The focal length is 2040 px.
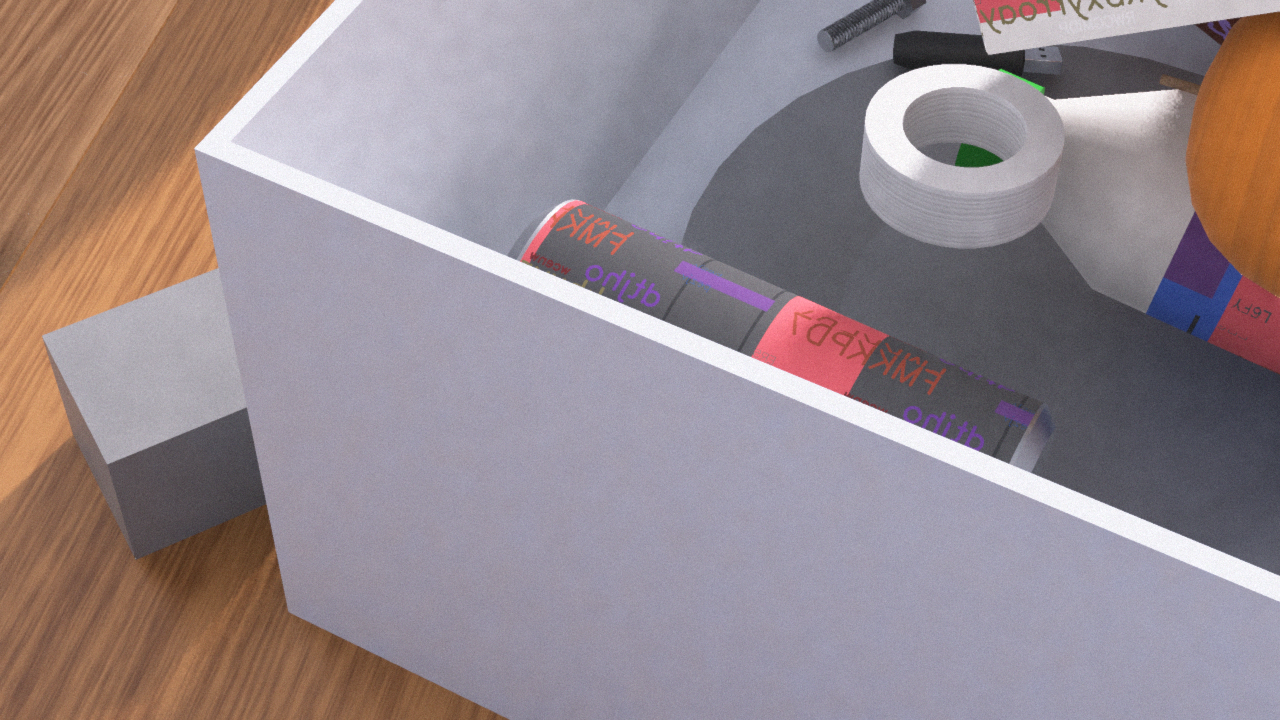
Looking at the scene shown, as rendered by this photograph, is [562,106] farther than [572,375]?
Yes

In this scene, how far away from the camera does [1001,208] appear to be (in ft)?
1.68

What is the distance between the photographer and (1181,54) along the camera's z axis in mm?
674

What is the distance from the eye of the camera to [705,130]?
646 millimetres

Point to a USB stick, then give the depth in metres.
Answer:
(970, 52), 0.634 metres

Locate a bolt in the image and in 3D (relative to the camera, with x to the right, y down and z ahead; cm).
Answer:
(864, 21), at (7.4, -11.1, 66.9)

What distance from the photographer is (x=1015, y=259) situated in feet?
2.00

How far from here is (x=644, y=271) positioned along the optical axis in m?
0.48

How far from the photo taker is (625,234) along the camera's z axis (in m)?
0.49

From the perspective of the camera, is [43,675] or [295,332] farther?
[43,675]

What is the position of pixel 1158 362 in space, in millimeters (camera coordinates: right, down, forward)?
(149, 1, 585)

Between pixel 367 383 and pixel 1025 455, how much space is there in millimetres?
148

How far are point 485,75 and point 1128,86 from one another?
23.9cm

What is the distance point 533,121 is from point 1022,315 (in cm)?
15.8

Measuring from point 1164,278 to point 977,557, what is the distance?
7.43 inches

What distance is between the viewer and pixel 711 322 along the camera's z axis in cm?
47.5

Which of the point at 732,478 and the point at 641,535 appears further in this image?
the point at 641,535

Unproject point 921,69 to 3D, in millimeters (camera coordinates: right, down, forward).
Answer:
(75, -77, 539)

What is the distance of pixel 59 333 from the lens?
535 mm
